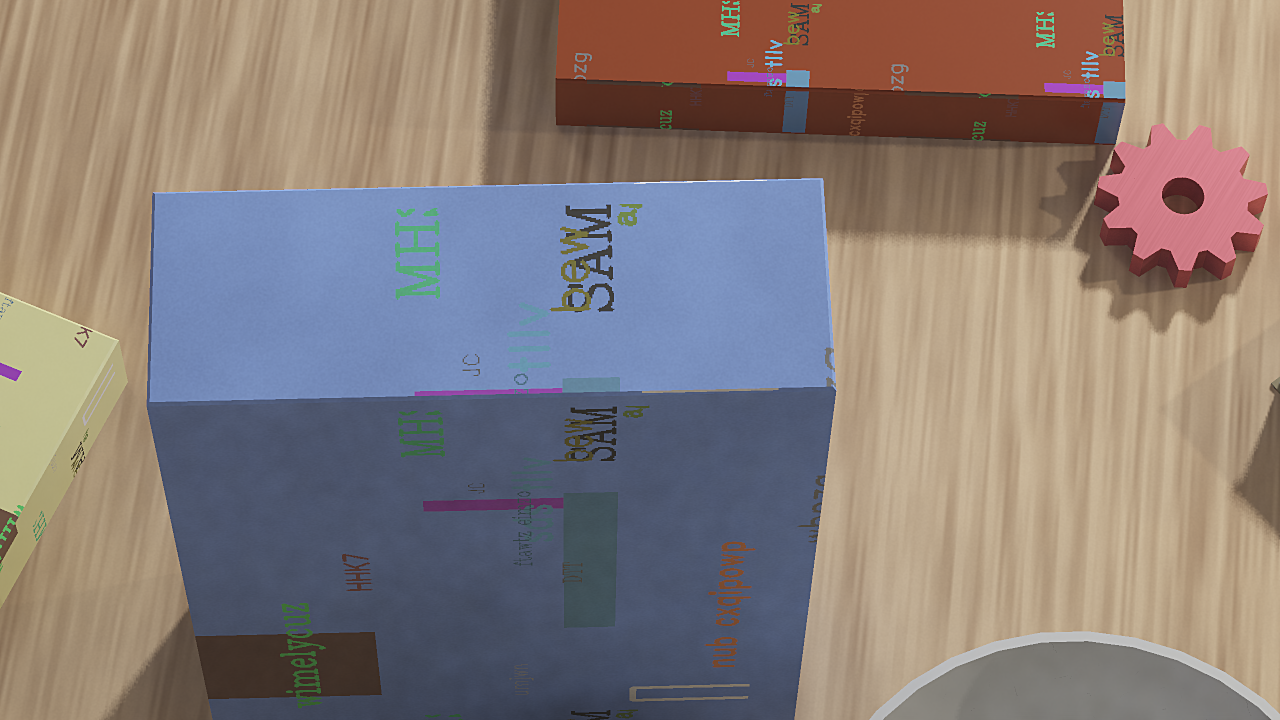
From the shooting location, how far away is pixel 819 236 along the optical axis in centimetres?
97.8

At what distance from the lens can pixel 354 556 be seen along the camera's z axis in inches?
40.73

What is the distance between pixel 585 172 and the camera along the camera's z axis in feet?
4.069

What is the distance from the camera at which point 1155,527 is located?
1187 millimetres

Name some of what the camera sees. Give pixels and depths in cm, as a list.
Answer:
- gear [1169,229]: 122.1 cm

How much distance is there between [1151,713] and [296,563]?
25.7 centimetres

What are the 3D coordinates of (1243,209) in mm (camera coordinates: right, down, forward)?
(185, -46, 1225)

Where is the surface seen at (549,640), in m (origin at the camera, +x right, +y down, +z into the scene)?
(-0.025, 0.076, 1.087)

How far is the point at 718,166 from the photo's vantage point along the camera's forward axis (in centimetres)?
124.2

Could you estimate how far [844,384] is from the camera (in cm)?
120.7

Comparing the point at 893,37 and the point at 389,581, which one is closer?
the point at 389,581

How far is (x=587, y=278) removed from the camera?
0.972 metres

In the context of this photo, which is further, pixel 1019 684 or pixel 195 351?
pixel 1019 684

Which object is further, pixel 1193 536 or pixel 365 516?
pixel 1193 536

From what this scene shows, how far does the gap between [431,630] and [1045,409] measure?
226mm

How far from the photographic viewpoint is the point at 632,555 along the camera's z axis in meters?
1.040

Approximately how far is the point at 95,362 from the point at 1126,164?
1.055ft

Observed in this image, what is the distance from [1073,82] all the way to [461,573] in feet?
0.957
